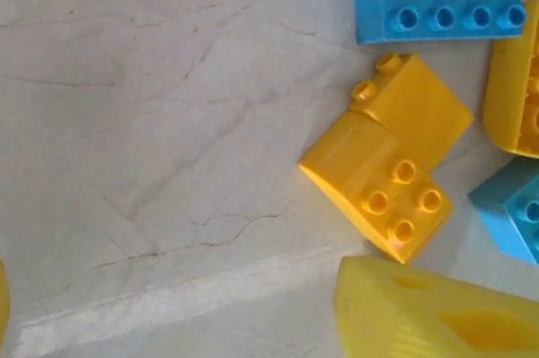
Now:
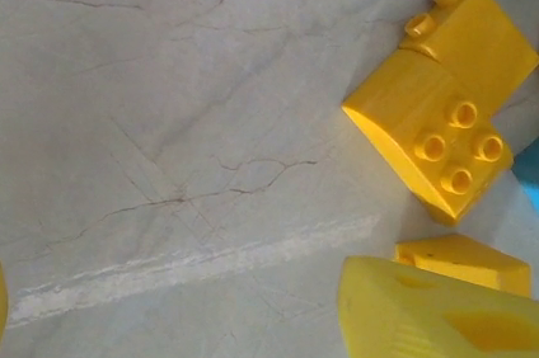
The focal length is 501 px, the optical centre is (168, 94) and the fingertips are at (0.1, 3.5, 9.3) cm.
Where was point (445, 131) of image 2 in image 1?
[388, 187]
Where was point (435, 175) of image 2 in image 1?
[382, 226]
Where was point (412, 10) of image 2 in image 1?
[358, 76]
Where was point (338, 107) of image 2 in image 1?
[295, 165]
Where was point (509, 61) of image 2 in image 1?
[444, 121]
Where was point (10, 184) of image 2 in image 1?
[3, 245]
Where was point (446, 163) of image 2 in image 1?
[391, 215]
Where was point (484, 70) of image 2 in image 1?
[423, 130]
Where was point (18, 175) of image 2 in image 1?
[10, 237]
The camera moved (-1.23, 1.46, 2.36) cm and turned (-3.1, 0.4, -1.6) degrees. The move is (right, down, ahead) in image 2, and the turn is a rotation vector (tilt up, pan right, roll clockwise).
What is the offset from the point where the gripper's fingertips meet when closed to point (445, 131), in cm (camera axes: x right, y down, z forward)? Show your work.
In image 1: (388, 187)
Lens distortion: small
With the camera's turn undone = (388, 187) rotated by (3.1, -0.4, 1.6) degrees = (380, 165)
Shift in x = 380 - 445 = -65 px
Pixels from centre = 380 - 168 = 212 px
Depth = (focal length × move right - pixels from centre × move ahead) / shift = (501 × (-1.23) - 212 × 2.36) / (-65) = (-616.23 - 500.32) / (-65) = -1116.55 / (-65) = 17.2 cm
Right of the camera = (x - centre x) × depth / focal length = (445 - 168) × 17.2 / 501 = 9.5 cm
Down from the camera = (y - centre y) × depth / focal length = (131 - 94) × 17.2 / 501 = 1.3 cm
From the fingertips = (right, down, depth) - fingertips = (9.5, 1.3, 17.2) - (0.1, 3.5, 9.3) = (9.4, -2.2, 7.9) cm
Between the fingers? no
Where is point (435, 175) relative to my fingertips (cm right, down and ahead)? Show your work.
In image 1: (382, 226)
Lens distortion: small
With the camera's turn undone = (382, 226) rotated by (3.1, -0.4, 1.6) degrees = (372, 203)
Shift in x = 372 - 435 = -63 px
Pixels from centre = 372 - 168 = 204 px
Depth = (focal length × move right - pixels from centre × move ahead) / shift = (501 × (-1.23) - 204 × 2.36) / (-63) = (-616.23 - 481.44) / (-63) = -1097.67 / (-63) = 17.4 cm
Right of the camera = (x - centre x) × depth / focal length = (435 - 168) × 17.4 / 501 = 9.3 cm
Down from the camera = (y - centre y) × depth / focal length = (175 - 94) × 17.4 / 501 = 2.8 cm
From the fingertips = (right, down, depth) - fingertips = (9.3, 2.8, 17.4) - (0.1, 3.5, 9.3) = (9.2, -0.7, 8.1) cm
Between the fingers? no
